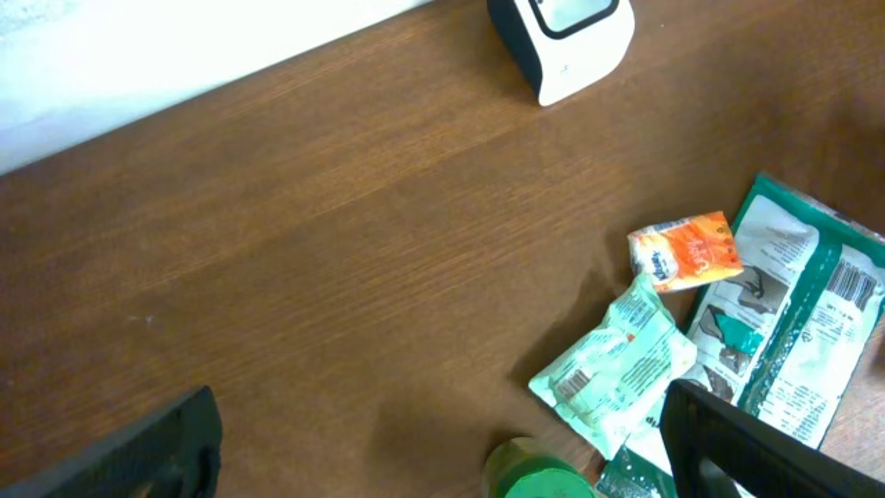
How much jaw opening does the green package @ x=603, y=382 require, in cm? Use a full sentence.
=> The green package @ x=603, y=382 has a width of 6.6 cm.
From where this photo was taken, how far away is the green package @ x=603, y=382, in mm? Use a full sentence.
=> The z-distance from the camera to the green package @ x=603, y=382 is 340 mm.
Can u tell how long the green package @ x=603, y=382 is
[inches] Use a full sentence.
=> The real-world length of the green package @ x=603, y=382 comes to approximately 4.4 in.
